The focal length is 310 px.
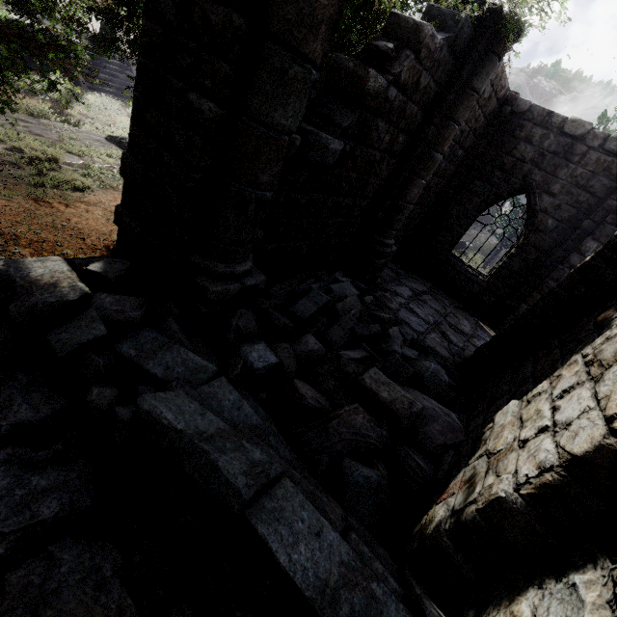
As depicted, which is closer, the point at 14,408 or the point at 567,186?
the point at 14,408

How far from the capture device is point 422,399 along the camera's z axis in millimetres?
4355

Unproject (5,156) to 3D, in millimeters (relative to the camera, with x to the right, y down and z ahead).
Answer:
(-7544, -3778, 7676)

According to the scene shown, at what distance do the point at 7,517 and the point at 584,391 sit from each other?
433 cm

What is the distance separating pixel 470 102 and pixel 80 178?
9712 mm

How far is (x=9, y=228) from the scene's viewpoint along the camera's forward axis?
5.84m

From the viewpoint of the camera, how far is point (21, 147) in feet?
27.0

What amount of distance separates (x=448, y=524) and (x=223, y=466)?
70.1 inches

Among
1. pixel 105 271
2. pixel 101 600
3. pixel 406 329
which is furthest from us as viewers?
pixel 406 329

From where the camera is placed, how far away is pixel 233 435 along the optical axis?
7.44 ft

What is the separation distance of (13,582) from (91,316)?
2092mm

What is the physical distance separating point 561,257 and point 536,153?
3254mm

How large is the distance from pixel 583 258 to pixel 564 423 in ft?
30.7

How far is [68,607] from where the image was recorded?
215 cm

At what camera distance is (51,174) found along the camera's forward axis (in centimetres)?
796

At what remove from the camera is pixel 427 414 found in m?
4.11

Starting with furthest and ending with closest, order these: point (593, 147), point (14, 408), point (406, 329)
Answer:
point (593, 147) > point (406, 329) > point (14, 408)

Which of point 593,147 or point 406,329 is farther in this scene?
point 593,147

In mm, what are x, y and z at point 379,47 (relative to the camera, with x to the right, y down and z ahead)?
(1091, -4015, 4750)

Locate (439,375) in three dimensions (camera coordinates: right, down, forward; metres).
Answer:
(2.17, 1.11, 5.12)

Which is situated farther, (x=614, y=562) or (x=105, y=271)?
(x=105, y=271)

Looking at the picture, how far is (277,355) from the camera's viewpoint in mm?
4082

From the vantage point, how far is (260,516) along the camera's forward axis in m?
1.84
